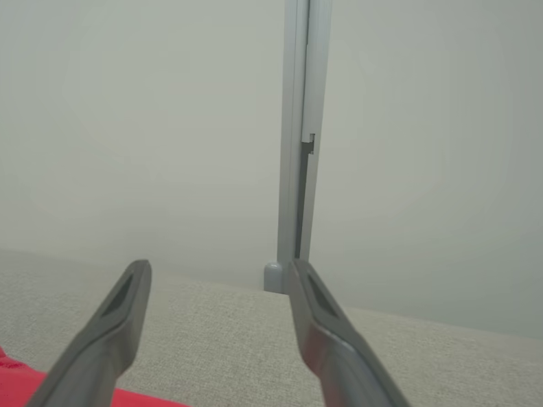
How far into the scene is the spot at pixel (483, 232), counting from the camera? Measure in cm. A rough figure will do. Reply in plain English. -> In camera coordinates, the spot at pixel (483, 232) has a depth of 59 centimetres.
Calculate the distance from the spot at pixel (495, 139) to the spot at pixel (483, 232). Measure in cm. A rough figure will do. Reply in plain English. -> The straight-line distance between the spot at pixel (495, 139) and the spot at pixel (483, 232) is 14 centimetres.
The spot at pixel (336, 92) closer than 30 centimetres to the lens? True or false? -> false
